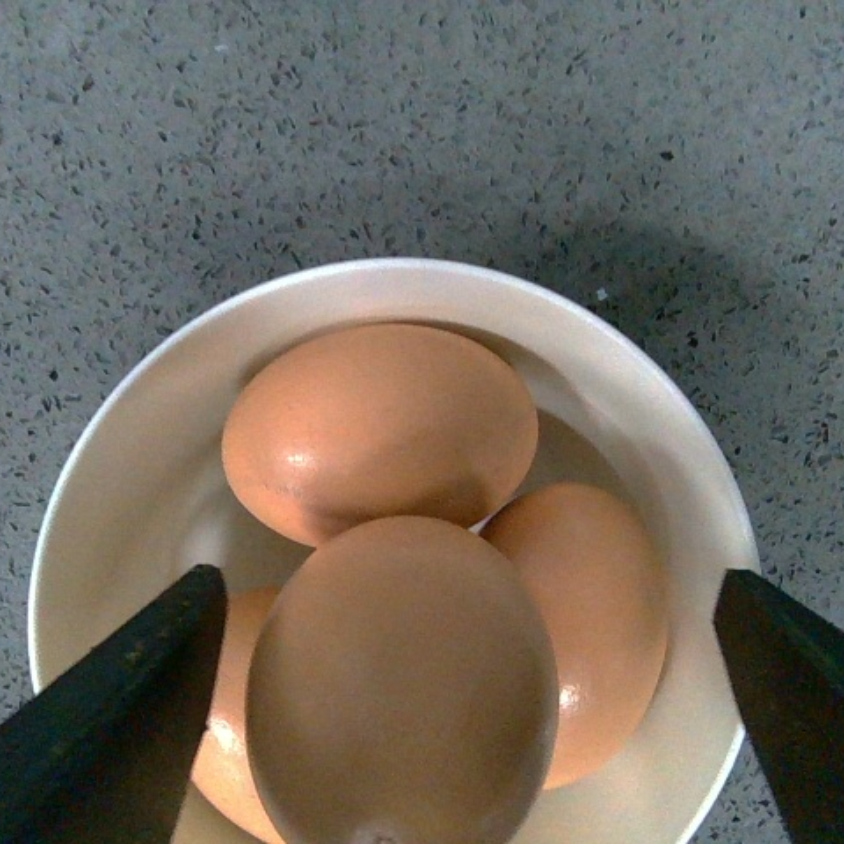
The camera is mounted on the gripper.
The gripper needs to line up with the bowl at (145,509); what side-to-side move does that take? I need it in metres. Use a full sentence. Centering the tool tip on the bowl at (145,509) calls for a sideways translation of 0.056 m left.
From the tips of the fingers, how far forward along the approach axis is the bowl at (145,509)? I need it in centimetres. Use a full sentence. The remaining forward travel before the fingers are even with the bowl at (145,509) is 3.0 cm.
